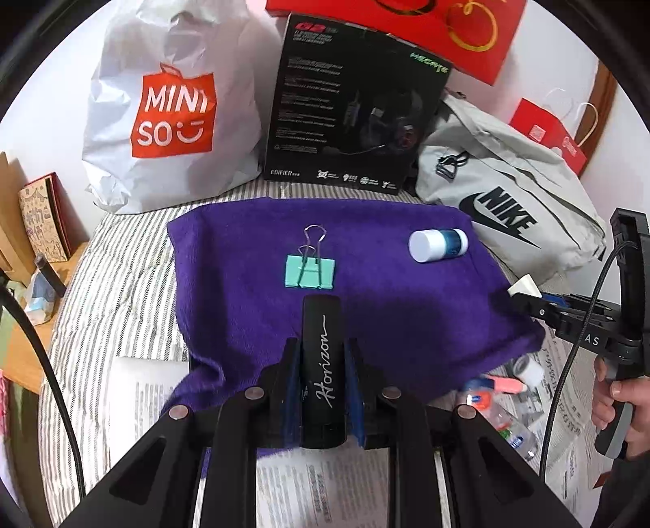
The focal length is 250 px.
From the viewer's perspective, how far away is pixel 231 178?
0.275 metres

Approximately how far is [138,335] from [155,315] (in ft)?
0.079

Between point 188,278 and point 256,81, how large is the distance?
0.234 metres

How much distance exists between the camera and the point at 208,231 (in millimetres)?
206

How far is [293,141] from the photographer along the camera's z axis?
278 millimetres

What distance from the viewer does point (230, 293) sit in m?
0.198

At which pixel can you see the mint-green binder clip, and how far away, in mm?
[310,272], 215 mm

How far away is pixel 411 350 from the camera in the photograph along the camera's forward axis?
20.1 cm

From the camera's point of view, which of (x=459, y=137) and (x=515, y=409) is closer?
(x=515, y=409)

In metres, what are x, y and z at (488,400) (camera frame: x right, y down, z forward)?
(0.143, 0.101, 0.160)

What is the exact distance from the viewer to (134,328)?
0.166 metres

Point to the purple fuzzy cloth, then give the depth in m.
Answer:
[260,308], 0.196 m

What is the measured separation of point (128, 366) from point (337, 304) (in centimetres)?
16.8

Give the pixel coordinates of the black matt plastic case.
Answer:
(323, 365)

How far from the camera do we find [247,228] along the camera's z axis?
0.752 ft

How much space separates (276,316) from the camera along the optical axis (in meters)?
0.195

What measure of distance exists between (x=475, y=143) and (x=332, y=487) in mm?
426

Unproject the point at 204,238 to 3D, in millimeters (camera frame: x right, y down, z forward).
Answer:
(-102, -38, 200)

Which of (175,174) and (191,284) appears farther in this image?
(175,174)

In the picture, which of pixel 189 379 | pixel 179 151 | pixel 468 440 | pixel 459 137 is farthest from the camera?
pixel 459 137
